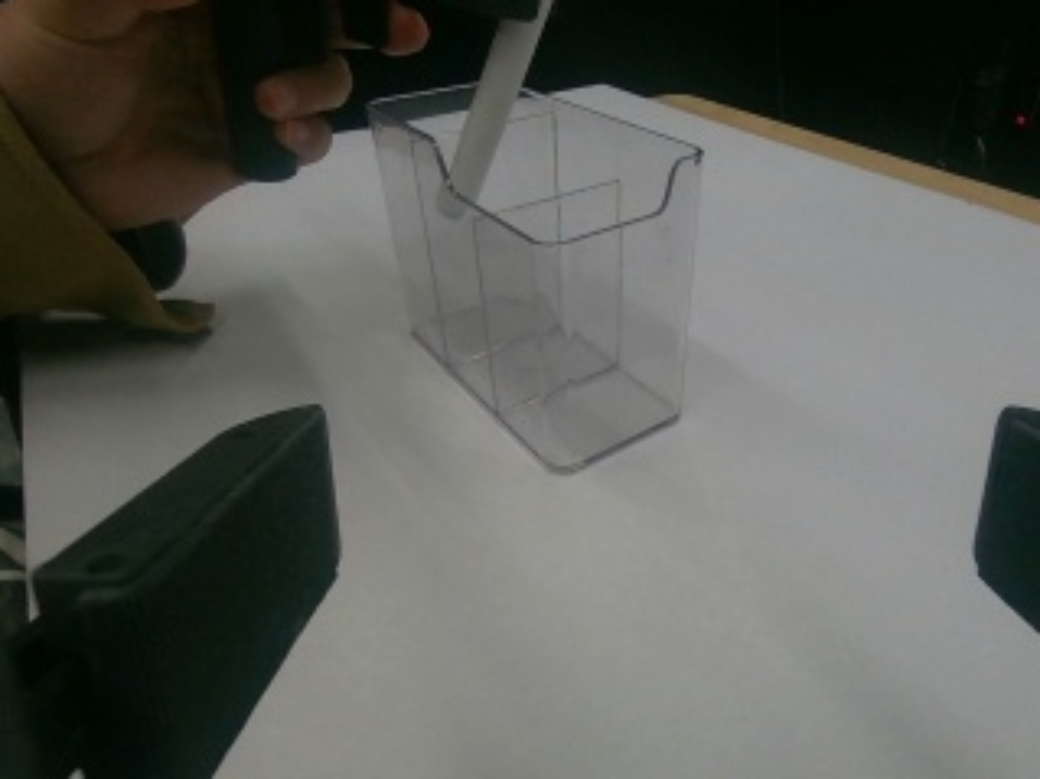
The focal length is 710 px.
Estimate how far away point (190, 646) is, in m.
0.060
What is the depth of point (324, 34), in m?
0.266
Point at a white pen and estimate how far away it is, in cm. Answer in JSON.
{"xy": [520, 34], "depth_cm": 21.7}
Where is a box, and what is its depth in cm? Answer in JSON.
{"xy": [542, 265], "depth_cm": 20.1}
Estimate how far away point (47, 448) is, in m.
0.264
